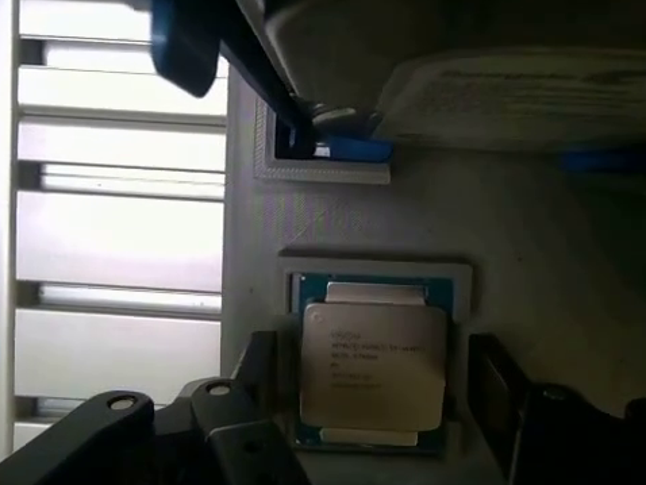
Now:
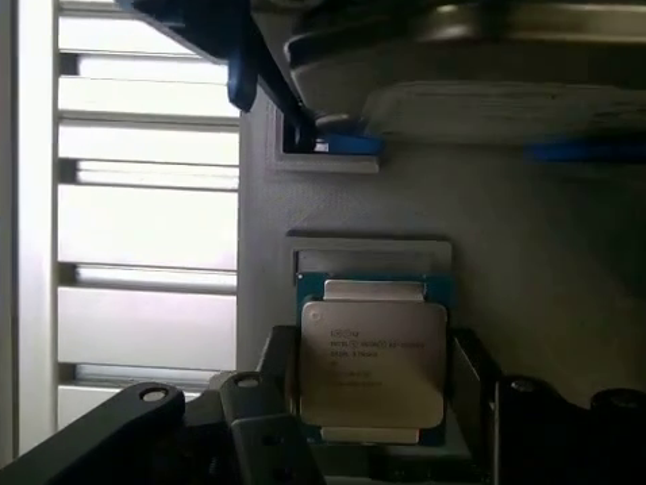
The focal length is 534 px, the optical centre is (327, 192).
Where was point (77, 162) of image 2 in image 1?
[41, 165]
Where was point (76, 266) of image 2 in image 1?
[38, 286]
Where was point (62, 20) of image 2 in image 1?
[24, 2]
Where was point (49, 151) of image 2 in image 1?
[7, 152]
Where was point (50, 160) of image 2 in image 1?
[9, 162]
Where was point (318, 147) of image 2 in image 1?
[317, 152]
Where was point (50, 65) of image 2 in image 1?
[9, 53]
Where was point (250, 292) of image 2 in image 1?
[237, 314]
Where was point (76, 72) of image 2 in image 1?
[41, 62]
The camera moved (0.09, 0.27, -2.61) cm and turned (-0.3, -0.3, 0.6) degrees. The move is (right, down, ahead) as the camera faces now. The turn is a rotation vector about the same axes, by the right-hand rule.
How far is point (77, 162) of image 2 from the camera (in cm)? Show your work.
Match in image 1: (41, 165)
Lens distortion: small
Without the rotation = (41, 165) rotated by (0.3, 0.3, -0.6) degrees = (44, 165)
Disparity in x = 44 - 77 = -33 px
Pixels from centre = 44 - 327 = -283 px
Depth = (focal length * move right - pixels from centre * move ahead) / disparity = (534 * 0.09 - (-283) * (-2.61)) / (-33) = (48.06 - 738.63) / (-33) = -690.57 / (-33) = 20.9 cm
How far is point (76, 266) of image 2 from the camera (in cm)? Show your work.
Match in image 1: (38, 286)
Lens distortion: small
Without the rotation = (38, 286) rotated by (0.3, 0.3, -0.6) degrees = (43, 286)
Disparity in x = 43 - 76 = -33 px
Pixels from centre = 43 - 327 = -284 px
Depth = (focal length * move right - pixels from centre * move ahead) / disparity = (534 * 0.09 - (-284) * (-2.61)) / (-33) = (48.06 - 741.24) / (-33) = -693.18 / (-33) = 21.0 cm
